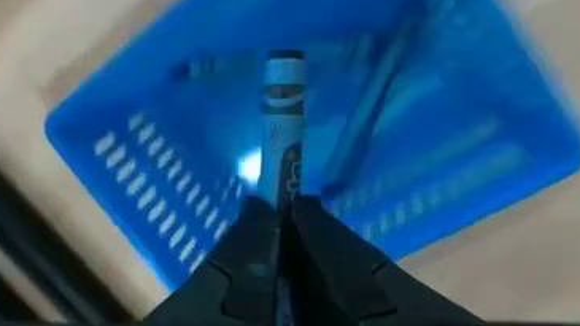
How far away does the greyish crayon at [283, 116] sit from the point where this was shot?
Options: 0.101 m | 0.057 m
0.101 m

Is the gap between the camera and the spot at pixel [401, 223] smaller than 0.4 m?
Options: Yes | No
Yes

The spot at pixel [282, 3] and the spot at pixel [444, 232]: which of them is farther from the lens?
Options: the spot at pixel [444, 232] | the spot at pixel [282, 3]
the spot at pixel [282, 3]

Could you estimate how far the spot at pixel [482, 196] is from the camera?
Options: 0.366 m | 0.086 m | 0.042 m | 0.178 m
0.178 m

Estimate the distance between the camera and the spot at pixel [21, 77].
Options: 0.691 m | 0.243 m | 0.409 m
0.243 m

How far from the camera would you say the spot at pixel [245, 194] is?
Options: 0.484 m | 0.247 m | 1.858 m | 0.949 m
0.247 m

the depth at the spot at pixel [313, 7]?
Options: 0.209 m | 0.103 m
0.209 m

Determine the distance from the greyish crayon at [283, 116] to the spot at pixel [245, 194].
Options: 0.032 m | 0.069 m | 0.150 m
0.150 m

